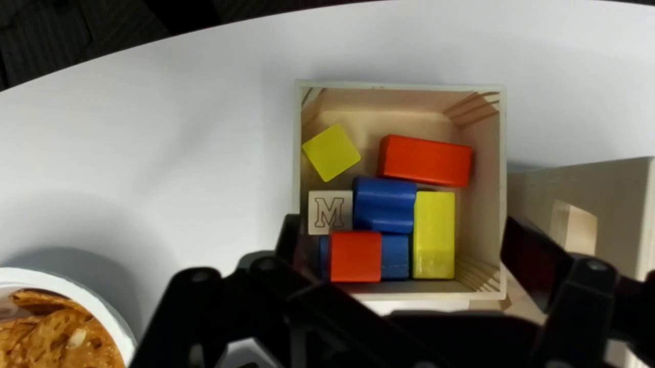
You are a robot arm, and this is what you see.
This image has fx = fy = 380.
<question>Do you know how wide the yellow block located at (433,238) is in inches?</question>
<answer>1</answer>
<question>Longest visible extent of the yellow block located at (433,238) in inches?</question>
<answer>2</answer>
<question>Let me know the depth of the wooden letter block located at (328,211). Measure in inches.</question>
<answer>10</answer>
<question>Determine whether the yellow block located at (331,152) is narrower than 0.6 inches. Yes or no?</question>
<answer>No</answer>
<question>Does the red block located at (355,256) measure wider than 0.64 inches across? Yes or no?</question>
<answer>Yes</answer>
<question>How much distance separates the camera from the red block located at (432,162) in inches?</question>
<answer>10</answer>
